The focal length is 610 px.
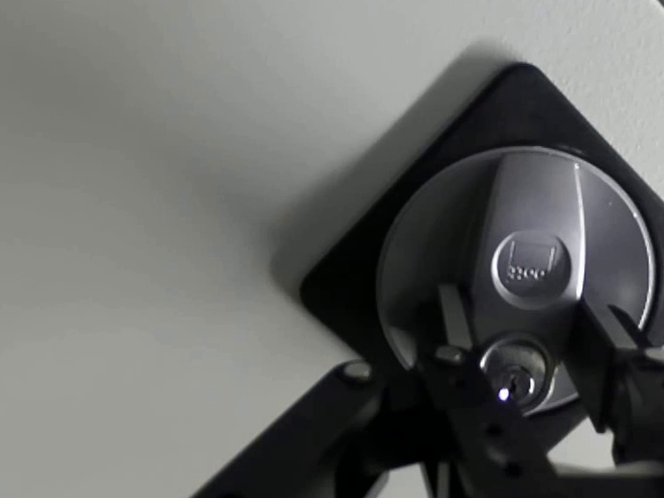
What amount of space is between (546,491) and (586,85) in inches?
4.48

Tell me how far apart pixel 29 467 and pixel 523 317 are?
15.3 cm

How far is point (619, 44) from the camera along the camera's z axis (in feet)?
0.498

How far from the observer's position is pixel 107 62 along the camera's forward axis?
16.0 cm

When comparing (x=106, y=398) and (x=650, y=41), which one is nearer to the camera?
(x=650, y=41)

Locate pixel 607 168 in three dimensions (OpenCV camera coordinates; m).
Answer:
(0.074, -0.022, 0.156)

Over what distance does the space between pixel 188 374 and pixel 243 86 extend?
0.275ft

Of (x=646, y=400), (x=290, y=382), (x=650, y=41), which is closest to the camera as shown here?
(x=646, y=400)

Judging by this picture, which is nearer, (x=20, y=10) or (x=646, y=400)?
(x=646, y=400)

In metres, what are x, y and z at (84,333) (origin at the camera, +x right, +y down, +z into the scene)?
(-0.069, 0.024, 0.180)

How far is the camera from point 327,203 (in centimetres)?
16.7

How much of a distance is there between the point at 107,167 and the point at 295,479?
10.6 centimetres

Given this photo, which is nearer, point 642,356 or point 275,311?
point 642,356

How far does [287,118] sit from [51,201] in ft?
0.218

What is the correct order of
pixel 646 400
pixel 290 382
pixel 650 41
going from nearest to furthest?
pixel 646 400 < pixel 650 41 < pixel 290 382

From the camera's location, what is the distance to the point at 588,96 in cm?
15.5

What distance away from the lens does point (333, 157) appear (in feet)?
0.536

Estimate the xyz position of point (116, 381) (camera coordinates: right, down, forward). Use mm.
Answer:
(-62, 38, 184)

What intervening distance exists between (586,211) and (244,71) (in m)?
0.096

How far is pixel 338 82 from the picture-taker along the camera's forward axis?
158 millimetres

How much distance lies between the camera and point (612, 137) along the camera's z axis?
15.7 centimetres

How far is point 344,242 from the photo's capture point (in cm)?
16.6

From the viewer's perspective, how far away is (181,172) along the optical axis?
166mm
